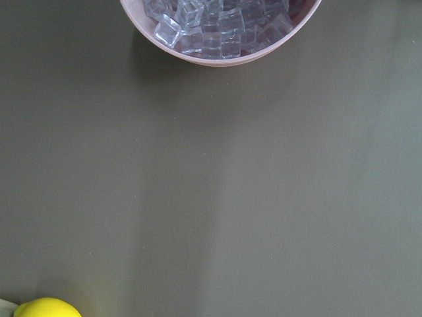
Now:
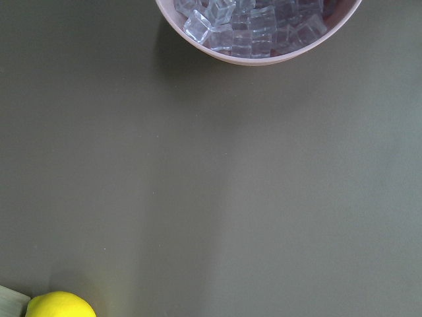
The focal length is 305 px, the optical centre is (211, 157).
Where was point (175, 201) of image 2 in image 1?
[156, 203]
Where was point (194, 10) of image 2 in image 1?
[164, 15]
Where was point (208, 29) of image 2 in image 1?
[177, 33]
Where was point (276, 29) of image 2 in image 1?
[244, 30]
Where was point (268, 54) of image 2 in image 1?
[239, 54]
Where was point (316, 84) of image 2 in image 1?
[289, 82]
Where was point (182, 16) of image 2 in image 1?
[153, 20]
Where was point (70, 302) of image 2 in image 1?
[56, 308]
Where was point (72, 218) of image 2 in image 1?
[56, 225]
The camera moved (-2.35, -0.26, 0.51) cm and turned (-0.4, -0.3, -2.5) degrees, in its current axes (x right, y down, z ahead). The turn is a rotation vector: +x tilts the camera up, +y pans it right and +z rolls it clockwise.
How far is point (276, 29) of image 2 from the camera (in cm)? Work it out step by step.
In image 1: (244, 30)
Lens distortion: small
With the camera's turn undone = (244, 30) rotated by (0.4, 0.3, 2.5) degrees = (251, 29)
Disparity in x = 251 - 276 = -25 px
Pixels from centre = 251 - 211 = 40 px
Depth = (focal length · move right - pixels from centre · move ahead) / disparity = (305 · (-2.35) - 40 · 0.51) / (-25) = (-716.75 - 20.4) / (-25) = -737.15 / (-25) = 29.5 cm
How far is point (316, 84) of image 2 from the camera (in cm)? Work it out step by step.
In image 1: (289, 82)
Lens distortion: small
With the camera's turn undone = (289, 82) rotated by (0.4, 0.3, 2.5) degrees = (294, 83)
Disparity in x = 294 - 316 = -22 px
Pixels from centre = 294 - 211 = 83 px
Depth = (focal length · move right - pixels from centre · move ahead) / disparity = (305 · (-2.35) - 83 · 0.51) / (-22) = (-716.75 - 42.33) / (-22) = -759.08 / (-22) = 34.5 cm
